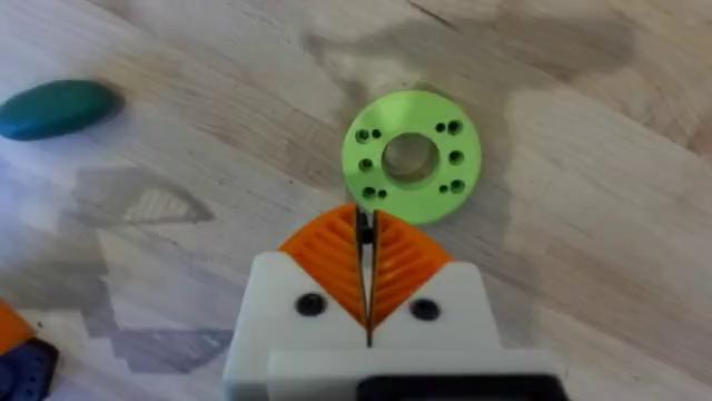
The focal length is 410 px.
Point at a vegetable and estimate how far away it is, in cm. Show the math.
Pixel: (58, 108)
Opposite edges: (55, 80), (65, 134)
Apparent size = √((65 - 55)² + (134 - 80)²) = 55 px
Actual size ≈ 3.5 cm
Depth = focal length × actual size / apparent size = 410 × 3.5 / 55 = 26.1 cm
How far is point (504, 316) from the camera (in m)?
0.311
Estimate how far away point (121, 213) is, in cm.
31.2
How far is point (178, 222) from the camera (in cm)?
31.0
